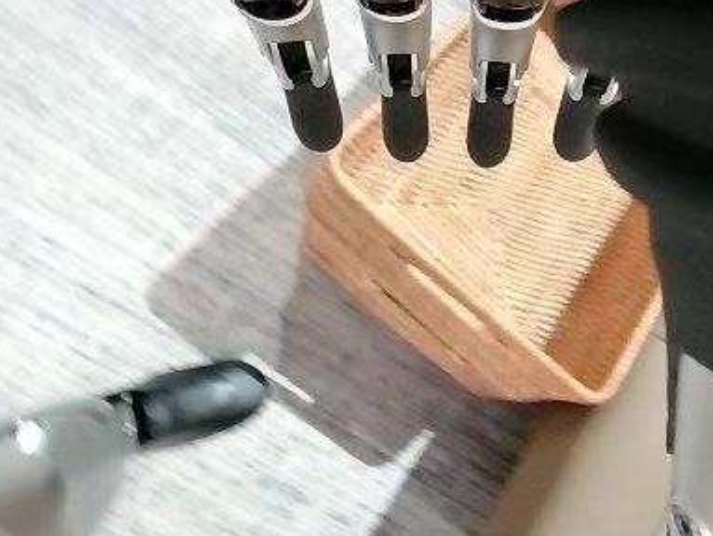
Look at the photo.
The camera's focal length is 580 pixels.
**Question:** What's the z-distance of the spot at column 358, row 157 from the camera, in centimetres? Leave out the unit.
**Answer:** 47.2

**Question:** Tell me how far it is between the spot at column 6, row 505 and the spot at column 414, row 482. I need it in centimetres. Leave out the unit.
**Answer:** 37.6

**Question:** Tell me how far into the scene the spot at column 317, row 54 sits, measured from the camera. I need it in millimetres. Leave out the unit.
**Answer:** 146

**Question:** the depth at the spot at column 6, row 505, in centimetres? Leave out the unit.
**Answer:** 29.7

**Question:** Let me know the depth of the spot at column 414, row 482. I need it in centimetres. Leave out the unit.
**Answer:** 58.2

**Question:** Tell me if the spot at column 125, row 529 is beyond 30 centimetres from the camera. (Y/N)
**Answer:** Y

